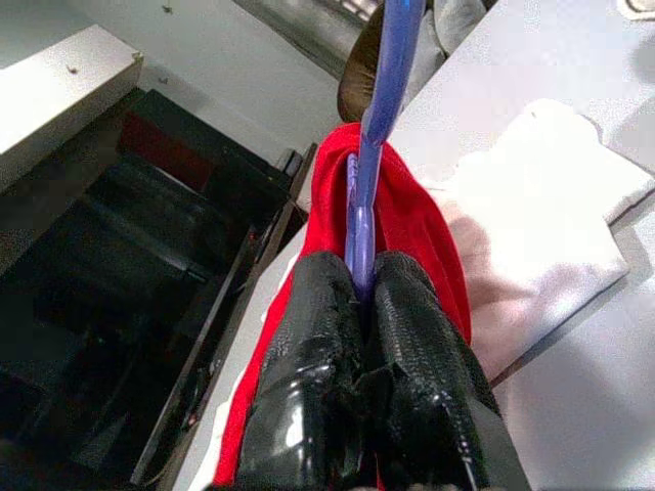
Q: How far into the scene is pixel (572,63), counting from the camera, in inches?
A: Close to 11.7 inches.
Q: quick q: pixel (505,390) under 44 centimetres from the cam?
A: Yes.
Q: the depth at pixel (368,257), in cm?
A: Close to 8.6 centimetres.
